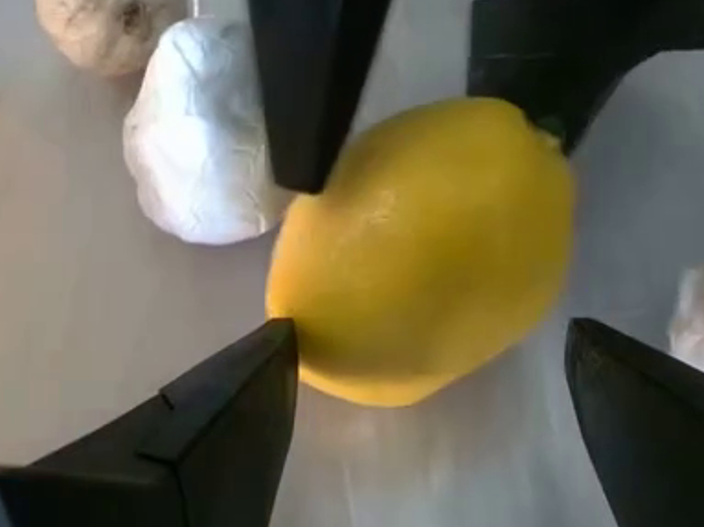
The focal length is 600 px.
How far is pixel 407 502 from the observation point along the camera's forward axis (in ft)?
0.421

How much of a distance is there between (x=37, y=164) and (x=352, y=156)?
119mm

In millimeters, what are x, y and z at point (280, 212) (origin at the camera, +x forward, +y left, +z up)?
(147, 17, 13)

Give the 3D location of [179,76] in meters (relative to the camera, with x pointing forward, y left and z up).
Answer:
(0.124, 0.035, 0.039)

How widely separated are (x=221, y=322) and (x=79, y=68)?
11.1 cm

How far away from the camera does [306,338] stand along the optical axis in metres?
0.108

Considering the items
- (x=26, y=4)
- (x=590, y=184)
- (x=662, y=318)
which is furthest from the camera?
(x=26, y=4)

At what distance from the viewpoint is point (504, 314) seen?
0.358ft

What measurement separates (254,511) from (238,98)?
0.275 feet

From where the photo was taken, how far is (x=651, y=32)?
132 mm

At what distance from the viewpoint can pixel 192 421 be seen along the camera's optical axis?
6.8 cm

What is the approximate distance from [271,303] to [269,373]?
3.0 centimetres

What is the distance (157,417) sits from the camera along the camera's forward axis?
69 millimetres

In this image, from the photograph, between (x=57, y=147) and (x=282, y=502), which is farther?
(x=57, y=147)

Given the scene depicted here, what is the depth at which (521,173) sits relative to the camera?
0.103 m

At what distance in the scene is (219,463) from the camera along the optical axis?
69 millimetres

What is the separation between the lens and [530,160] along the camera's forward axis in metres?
0.105

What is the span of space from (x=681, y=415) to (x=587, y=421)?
0.085 feet

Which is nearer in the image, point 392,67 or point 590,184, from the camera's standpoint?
point 590,184

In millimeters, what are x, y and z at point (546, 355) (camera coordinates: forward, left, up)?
(144, -48, -23)

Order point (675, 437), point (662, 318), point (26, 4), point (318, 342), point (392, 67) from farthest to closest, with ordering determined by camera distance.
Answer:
point (26, 4) > point (392, 67) > point (662, 318) > point (318, 342) > point (675, 437)

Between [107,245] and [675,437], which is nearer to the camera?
[675,437]

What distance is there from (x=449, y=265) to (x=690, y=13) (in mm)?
96
